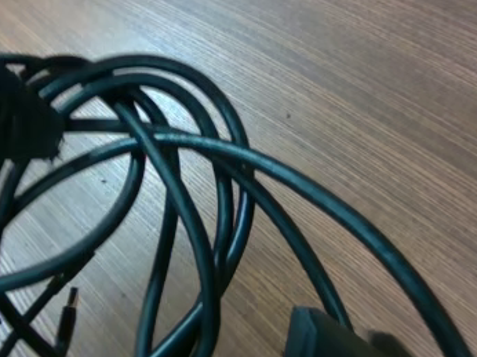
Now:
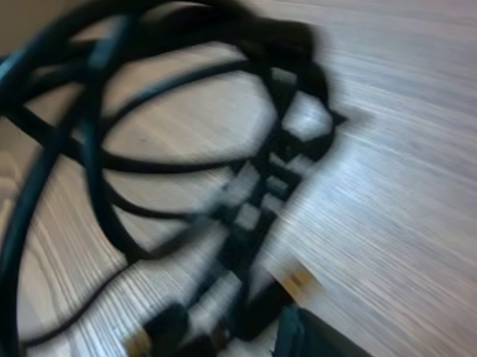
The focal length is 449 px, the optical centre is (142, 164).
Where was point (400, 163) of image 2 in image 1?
[274, 132]
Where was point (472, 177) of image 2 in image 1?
[334, 156]
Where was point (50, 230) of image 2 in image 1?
out of view
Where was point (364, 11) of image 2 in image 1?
out of view
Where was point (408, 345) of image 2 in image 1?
[255, 307]
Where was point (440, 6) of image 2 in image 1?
out of view
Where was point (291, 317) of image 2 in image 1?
on the gripper
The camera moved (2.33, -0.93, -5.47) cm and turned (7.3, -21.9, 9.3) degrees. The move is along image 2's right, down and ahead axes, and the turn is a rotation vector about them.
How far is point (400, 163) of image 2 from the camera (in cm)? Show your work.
Match in image 1: (274, 132)
Lens distortion: small
Without the rotation = (274, 132) rotated by (-7.3, 21.9, -9.3) degrees = (490, 148)
Shift in x = 490 - 400 = 90 px
Pixels from centre = 490 - 142 = 348 px
Depth = (focal length * move right - pixels from centre * move ahead) / shift = (449 * 2.33 - 348 * (-5.47)) / 90 = (1046.17 - (-1903.56)) / 90 = 2949.73 / 90 = 32.8 cm
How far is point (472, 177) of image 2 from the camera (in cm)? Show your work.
Match in image 1: (334, 156)
Lens distortion: small
Without the rotation = (334, 156) rotated by (-7.3, 21.9, -9.3) degrees = (591, 163)
Shift in x = 591 - 472 = 119 px
Pixels from centre = 591 - 142 = 449 px
Depth = (focal length * move right - pixels from centre * move ahead) / shift = (449 * 2.33 - 449 * (-5.47)) / 119 = (1046.17 - (-2456.03)) / 119 = 3502.2 / 119 = 29.4 cm
